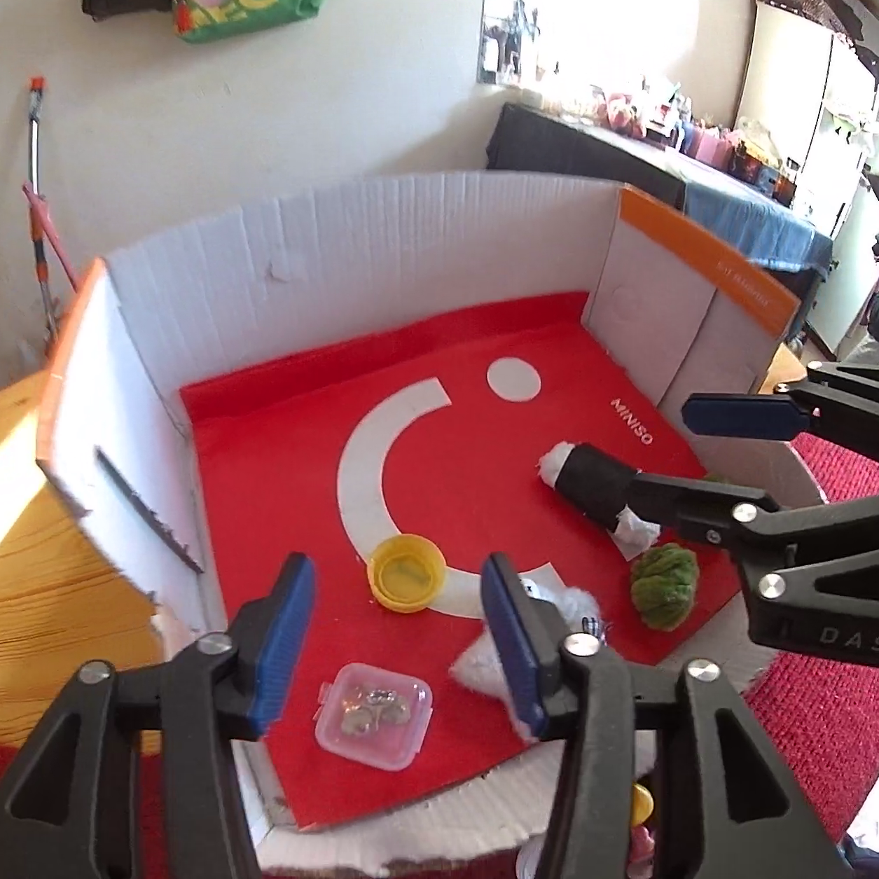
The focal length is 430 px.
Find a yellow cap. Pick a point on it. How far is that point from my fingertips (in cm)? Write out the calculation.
Where the fingertips would meet: pixel (396, 565), depth ≈ 13.1 cm
Yellow cap: pixel (407, 573), depth ≈ 16.5 cm
Ahead = object depth - fingertip depth = 16.5 - 13.1 = 3.4 cm
Right of the fingertips ≈ 0.4 cm
Down from the fingertips ≈ 1.2 cm
Distance = √(ahead² + right² + down²) = √(3.4² + 0.4² + 1.2²) = 3.6 cm
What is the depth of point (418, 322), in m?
0.225
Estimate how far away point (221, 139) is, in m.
0.794
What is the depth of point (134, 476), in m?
0.125
